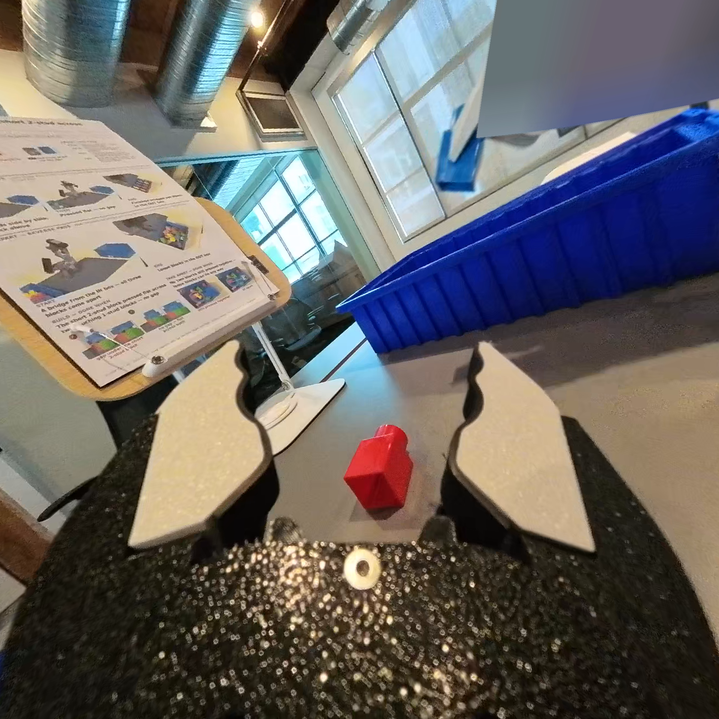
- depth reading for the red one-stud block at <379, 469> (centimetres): 19
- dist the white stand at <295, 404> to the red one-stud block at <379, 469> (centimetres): 31
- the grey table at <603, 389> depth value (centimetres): 20
